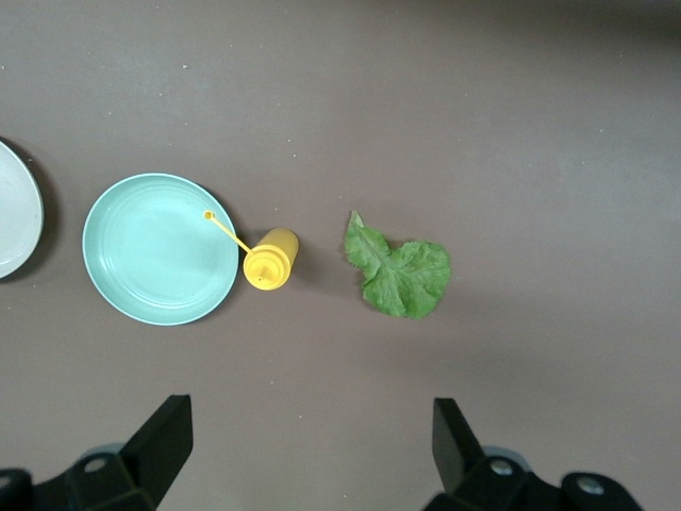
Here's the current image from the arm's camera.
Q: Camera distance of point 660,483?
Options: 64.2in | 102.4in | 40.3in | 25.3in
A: 25.3in
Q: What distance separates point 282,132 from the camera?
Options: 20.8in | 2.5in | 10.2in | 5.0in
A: 20.8in
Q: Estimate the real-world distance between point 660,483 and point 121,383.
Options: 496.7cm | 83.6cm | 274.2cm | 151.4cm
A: 83.6cm
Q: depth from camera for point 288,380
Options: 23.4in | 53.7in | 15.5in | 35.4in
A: 23.4in
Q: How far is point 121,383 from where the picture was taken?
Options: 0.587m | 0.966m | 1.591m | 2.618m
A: 0.587m
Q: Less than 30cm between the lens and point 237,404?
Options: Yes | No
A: No
